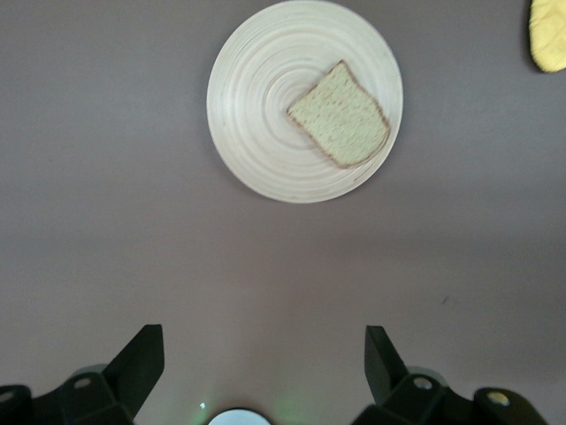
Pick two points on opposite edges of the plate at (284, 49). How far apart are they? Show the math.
Actual span ≈ 30.6 cm
Edge pixels: (207, 101), (401, 101)
Apparent span = 401 − 207 = 194 px
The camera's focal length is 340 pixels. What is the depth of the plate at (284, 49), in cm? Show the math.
Distance = focal length × actual span ÷ apparent span = 340 × 30.6 ÷ 194 = 53.6 cm
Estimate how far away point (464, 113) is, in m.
0.567
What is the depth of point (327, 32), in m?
0.522
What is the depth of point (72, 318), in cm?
64.9
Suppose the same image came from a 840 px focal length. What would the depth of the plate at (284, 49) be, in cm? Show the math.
Distance = focal length × actual span ÷ apparent span = 840 × 30.6 ÷ 194 = 132.5 cm
